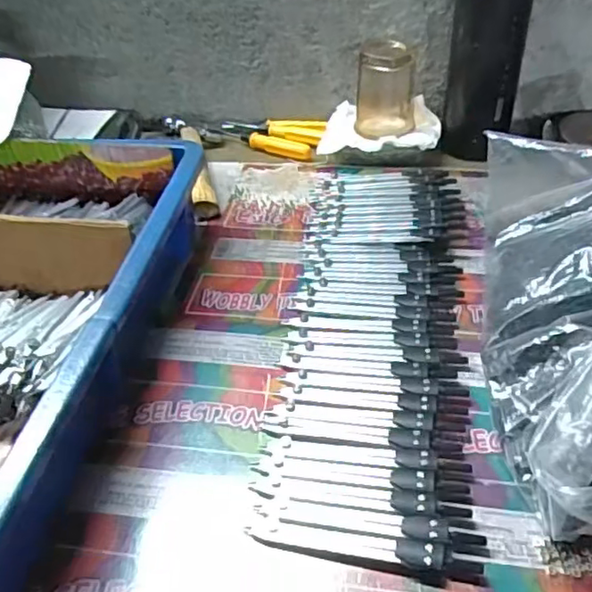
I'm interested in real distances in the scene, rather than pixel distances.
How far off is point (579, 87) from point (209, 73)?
37.7cm

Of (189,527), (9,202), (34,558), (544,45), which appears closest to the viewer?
(34,558)

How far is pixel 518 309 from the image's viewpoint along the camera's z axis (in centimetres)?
37.7

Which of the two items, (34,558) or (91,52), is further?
(91,52)

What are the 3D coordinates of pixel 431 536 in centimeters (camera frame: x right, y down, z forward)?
(6.7, 11.8, 29.5)

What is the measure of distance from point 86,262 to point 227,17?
1.043 feet

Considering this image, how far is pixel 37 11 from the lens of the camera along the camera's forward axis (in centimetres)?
60.8

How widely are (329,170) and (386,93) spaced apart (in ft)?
0.306

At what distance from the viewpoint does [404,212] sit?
497 mm

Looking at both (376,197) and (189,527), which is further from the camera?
(376,197)

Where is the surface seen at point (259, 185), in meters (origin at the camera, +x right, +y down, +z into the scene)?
(-0.035, -0.105, 0.574)

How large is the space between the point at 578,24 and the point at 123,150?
43.4 cm

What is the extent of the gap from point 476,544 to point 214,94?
51.9 centimetres

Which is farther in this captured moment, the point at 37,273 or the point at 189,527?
the point at 37,273

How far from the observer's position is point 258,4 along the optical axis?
584 mm

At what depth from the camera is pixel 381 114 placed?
0.602 m

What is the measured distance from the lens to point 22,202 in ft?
1.656

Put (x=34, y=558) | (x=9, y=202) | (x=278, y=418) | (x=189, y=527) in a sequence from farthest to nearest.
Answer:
(x=9, y=202)
(x=278, y=418)
(x=189, y=527)
(x=34, y=558)

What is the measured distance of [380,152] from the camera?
0.579 meters

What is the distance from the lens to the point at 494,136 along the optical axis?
0.473 m

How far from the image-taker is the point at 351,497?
12.51 inches

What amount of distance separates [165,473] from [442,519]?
15.3 cm

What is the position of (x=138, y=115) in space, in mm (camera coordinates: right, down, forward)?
(-176, -202, 674)
